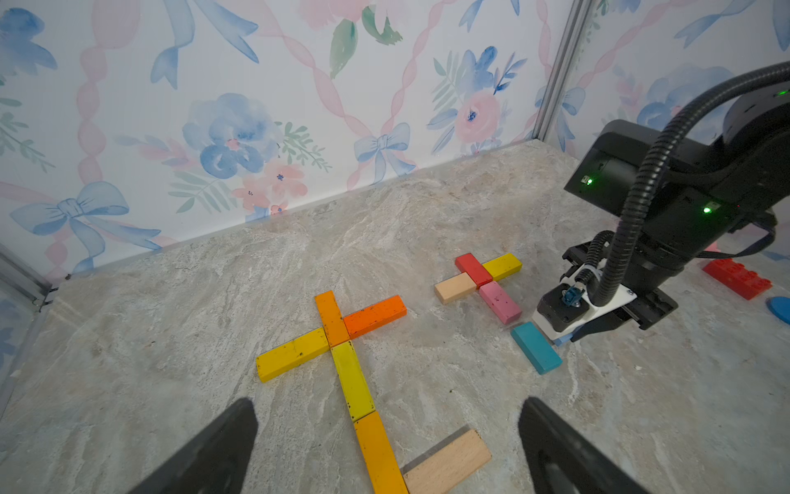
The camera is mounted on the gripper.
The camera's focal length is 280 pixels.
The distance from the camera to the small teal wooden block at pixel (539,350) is 0.354 m.
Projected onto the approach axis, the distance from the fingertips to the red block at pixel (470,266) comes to 0.331 m.
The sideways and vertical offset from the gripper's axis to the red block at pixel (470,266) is 0.133 m to the right and 0.139 m down.
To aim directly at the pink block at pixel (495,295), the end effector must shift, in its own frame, down.
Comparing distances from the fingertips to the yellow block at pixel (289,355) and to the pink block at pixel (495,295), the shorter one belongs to the yellow block.
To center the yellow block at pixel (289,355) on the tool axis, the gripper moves 0.129 m to the left and 0.187 m down.
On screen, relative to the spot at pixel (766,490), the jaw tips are higher.
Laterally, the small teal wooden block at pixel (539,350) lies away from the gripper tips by 0.192 m to the right.
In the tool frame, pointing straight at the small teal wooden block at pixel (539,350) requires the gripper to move down.
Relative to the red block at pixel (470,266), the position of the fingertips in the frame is lower.
